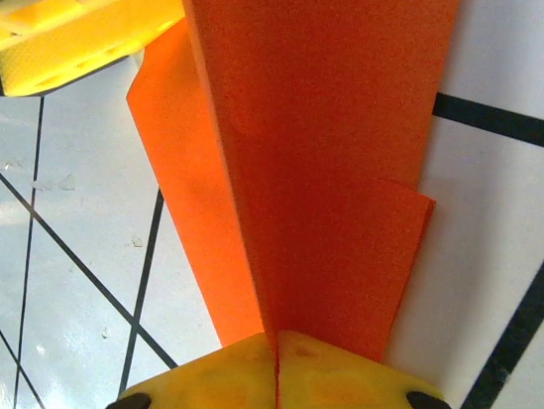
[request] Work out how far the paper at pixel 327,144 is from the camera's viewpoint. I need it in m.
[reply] 0.080 m
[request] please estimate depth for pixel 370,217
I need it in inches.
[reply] 3.1 in
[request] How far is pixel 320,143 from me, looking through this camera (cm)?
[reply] 8.1 cm
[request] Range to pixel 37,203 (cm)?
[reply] 19.2 cm
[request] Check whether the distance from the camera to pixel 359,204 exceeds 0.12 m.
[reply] no
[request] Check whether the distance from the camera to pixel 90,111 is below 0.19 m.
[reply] yes
